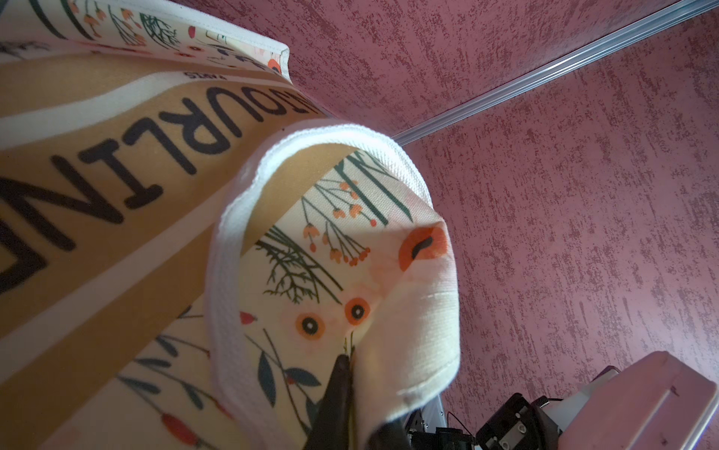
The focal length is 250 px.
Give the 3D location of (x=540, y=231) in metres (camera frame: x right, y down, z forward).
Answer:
(0.538, 0.023, 0.739)

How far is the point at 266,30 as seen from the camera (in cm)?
40.4

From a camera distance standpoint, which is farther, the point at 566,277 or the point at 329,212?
the point at 566,277

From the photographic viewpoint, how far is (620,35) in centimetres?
63.2

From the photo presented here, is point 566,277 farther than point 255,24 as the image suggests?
Yes

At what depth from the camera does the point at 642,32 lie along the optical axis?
2.040 feet

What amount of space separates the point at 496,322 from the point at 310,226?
0.860 meters

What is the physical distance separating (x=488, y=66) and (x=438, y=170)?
0.312 m

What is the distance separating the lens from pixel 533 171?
74.8 cm

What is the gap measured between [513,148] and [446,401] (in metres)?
0.800

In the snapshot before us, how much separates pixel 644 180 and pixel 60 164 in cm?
100.4

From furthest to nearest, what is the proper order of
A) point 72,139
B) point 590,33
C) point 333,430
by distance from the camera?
point 590,33 → point 72,139 → point 333,430

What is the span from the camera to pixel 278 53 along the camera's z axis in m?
0.255

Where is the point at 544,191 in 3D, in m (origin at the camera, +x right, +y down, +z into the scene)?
(0.547, -0.088, 0.736)

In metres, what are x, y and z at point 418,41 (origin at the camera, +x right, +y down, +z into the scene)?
(0.120, -0.335, 0.496)

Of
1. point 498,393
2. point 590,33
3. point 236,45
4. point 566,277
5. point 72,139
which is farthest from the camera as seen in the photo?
point 498,393

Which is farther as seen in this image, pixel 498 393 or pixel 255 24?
pixel 498 393

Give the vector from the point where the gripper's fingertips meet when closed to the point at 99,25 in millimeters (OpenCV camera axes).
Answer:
(-158, -164, 59)

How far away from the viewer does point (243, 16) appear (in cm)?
37.6

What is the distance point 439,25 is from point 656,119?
0.625 meters

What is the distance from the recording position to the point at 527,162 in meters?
0.755

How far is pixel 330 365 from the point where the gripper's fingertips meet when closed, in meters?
0.013

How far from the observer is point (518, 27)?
524mm

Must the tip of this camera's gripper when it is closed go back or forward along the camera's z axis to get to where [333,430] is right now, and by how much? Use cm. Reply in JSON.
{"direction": "back", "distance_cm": 3.1}

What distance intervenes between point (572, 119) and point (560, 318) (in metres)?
0.527

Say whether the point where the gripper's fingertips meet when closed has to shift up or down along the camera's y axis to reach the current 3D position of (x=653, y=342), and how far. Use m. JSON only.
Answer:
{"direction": "down", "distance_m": 0.227}

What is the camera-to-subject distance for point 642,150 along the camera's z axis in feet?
2.110
